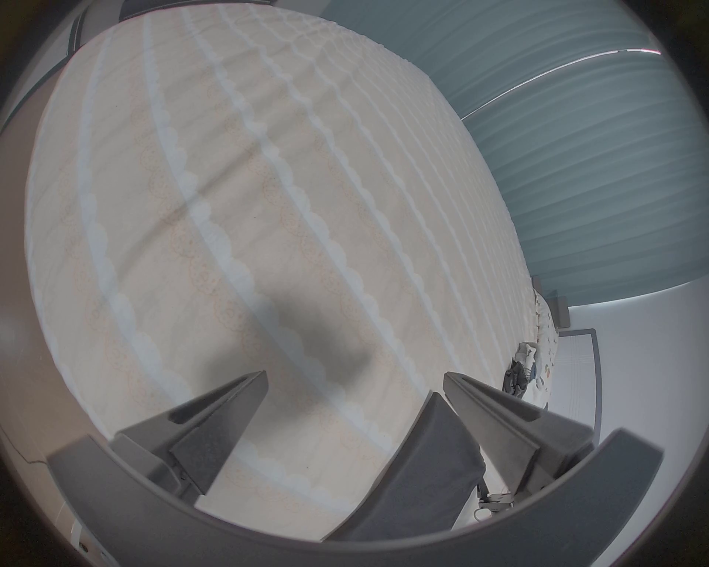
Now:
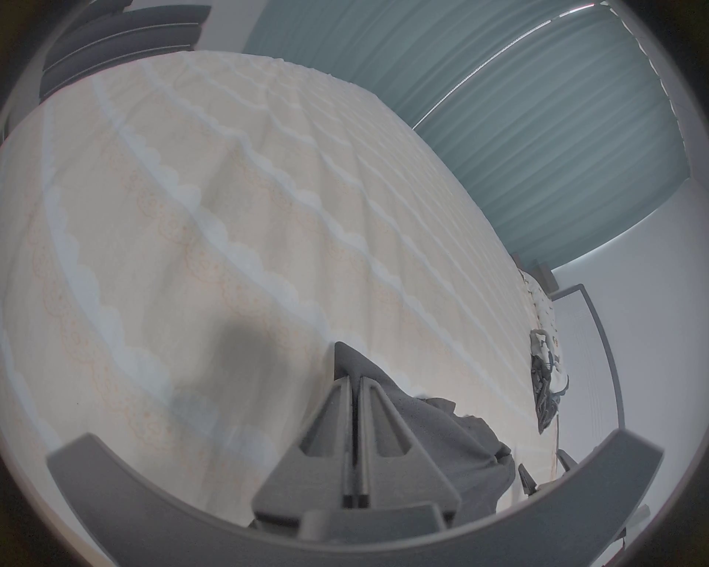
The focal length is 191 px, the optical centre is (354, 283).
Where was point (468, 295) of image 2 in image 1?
[426, 212]
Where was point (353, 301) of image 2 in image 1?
[277, 120]
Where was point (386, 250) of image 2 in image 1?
[331, 121]
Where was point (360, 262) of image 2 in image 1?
[299, 112]
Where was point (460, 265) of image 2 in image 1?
[430, 191]
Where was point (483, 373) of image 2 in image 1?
[415, 279]
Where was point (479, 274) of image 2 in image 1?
[460, 223]
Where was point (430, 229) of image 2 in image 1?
[403, 148]
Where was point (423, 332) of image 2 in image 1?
[334, 172]
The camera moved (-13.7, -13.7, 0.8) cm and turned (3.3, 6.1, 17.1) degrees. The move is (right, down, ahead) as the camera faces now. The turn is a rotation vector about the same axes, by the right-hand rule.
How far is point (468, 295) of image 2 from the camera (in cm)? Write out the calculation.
Same point in image 1: (426, 212)
Lens distortion: too large to triangulate
Depth ≈ 28.1 cm
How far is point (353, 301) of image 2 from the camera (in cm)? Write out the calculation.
Same point in image 1: (277, 120)
Lens distortion: too large to triangulate
Depth ≈ 13.7 cm
